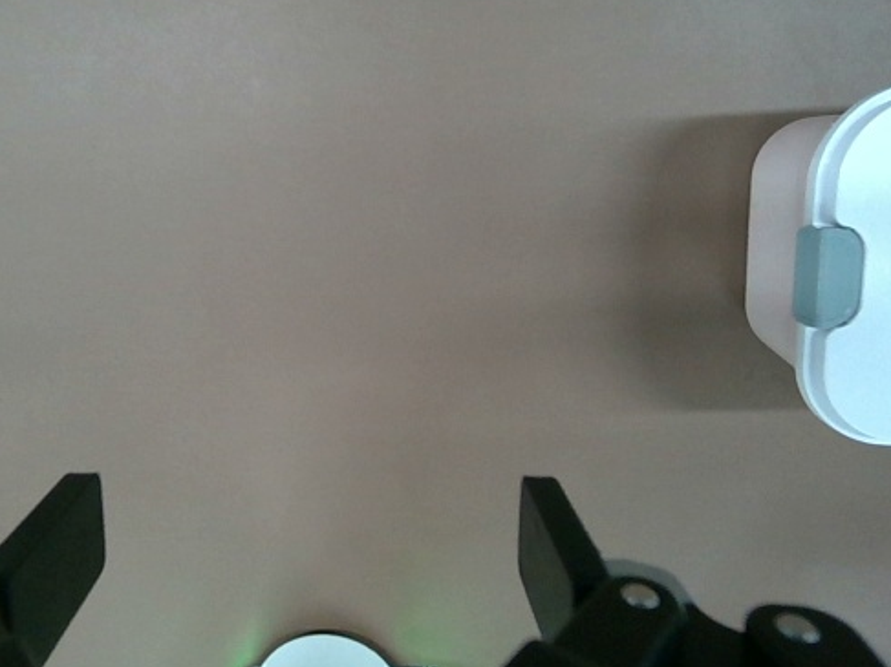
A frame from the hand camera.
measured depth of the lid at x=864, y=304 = 0.45 m
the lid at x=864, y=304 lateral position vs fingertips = 0.33 m right
